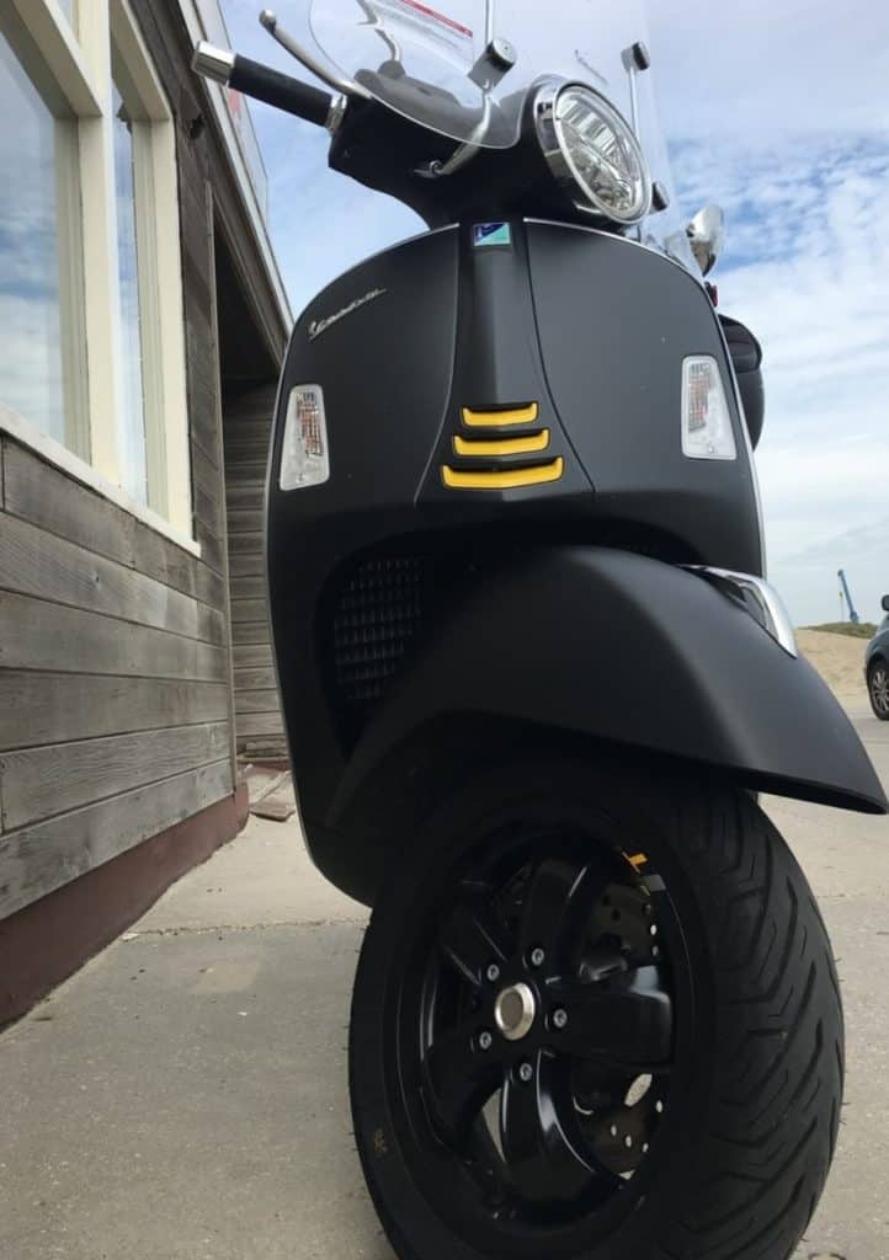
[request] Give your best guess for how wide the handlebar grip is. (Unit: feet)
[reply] 0.1ft.
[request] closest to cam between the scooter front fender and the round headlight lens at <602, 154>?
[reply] The scooter front fender.
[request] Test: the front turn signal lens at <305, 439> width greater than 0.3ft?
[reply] Nope.
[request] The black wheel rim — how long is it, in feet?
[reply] 1.1ft.
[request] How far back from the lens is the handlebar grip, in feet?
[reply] 5.4ft.
